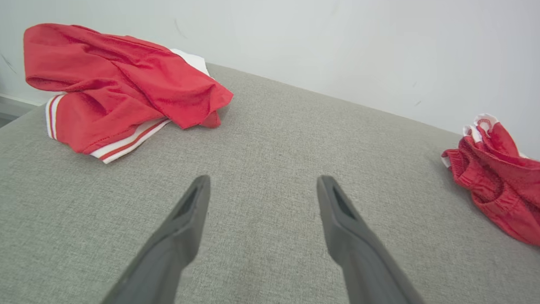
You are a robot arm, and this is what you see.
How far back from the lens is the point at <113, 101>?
24.1 centimeters
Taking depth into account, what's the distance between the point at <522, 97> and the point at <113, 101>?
79.5 centimeters
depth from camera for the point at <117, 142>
22.6 centimeters
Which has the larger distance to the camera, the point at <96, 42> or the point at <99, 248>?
the point at <96, 42>
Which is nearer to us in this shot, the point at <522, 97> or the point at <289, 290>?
the point at <289, 290>
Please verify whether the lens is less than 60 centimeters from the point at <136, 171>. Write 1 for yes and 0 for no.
1
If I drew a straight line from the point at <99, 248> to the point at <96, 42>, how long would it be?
21.8 centimeters
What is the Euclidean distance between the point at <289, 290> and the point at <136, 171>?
15.6 centimeters
